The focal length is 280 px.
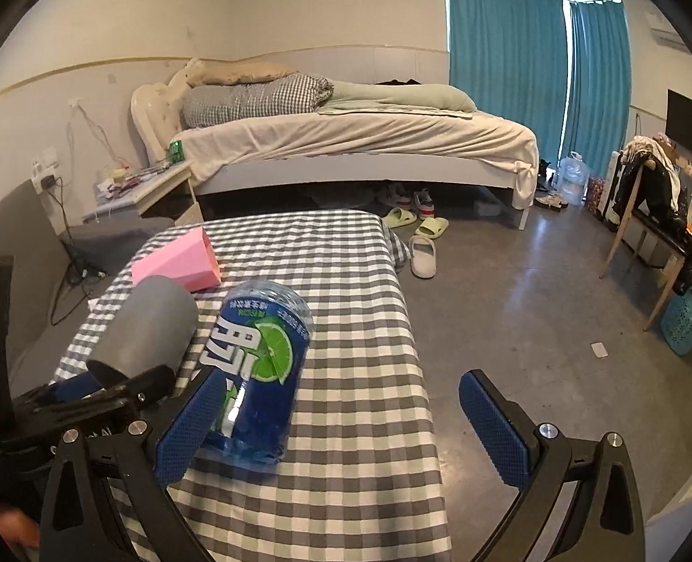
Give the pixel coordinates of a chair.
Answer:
(649, 219)

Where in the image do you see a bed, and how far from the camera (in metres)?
(354,137), 1.173 metres

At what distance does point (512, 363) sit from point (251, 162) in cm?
138.0

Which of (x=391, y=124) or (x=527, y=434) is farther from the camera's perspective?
(x=391, y=124)

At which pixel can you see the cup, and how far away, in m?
[149, 328], 0.167 m

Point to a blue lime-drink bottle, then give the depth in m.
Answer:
(263,369), 0.139 m

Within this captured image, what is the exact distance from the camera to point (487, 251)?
1.243m

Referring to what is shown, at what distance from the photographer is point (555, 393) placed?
2.094 feet

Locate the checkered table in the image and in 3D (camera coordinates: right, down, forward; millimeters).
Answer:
(354, 346), at (7, 53, 223)

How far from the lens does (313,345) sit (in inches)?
8.87

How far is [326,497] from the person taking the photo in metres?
0.130

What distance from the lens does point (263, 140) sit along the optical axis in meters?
1.193

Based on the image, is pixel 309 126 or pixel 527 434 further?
pixel 309 126

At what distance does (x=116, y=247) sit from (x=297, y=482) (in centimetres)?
86.4

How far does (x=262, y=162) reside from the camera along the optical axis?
1.224 metres

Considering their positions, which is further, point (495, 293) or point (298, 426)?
point (495, 293)

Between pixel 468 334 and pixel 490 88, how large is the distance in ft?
8.942

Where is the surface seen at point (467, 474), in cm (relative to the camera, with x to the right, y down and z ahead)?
(29.5, 46.5, 51.0)

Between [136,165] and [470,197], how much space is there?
201.7cm

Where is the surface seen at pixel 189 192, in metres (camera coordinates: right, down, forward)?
(-0.788, -0.452, 1.206)

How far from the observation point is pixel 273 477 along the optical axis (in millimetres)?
140

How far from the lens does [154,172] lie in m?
0.982
